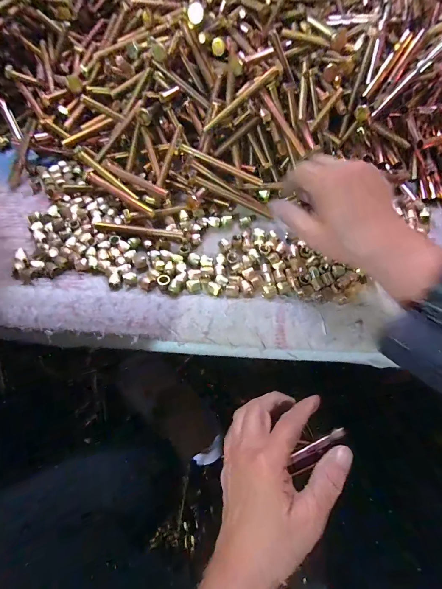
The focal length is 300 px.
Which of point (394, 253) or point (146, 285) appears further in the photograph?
point (146, 285)

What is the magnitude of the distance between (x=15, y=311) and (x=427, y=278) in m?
0.356

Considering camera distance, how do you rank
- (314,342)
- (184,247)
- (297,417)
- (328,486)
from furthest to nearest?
(184,247) > (314,342) > (297,417) > (328,486)

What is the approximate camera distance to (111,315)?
28.9cm

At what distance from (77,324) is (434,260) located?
11.92 inches

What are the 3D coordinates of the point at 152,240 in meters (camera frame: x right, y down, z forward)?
(-0.076, -0.059, 0.325)

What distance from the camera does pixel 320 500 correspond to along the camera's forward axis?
0.666 ft

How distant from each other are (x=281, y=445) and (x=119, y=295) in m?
0.199

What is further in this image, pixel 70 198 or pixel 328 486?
pixel 70 198

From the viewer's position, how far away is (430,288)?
208 mm

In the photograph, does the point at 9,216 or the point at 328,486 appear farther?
the point at 9,216

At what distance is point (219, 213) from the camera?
0.358 metres

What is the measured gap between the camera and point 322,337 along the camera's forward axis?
0.280 m

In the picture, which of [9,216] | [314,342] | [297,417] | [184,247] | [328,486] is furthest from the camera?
[9,216]

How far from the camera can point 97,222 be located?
338 mm

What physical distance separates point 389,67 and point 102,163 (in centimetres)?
34.7

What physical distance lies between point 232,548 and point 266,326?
0.558ft

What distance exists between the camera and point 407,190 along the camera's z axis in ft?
1.181

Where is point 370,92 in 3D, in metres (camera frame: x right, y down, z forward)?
(0.171, -0.231, 0.344)

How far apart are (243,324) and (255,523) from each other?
0.154 m

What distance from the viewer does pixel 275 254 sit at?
32.0 centimetres

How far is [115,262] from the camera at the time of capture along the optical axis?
0.313m

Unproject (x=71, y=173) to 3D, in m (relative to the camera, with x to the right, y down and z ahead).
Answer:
(-0.190, -0.153, 0.379)
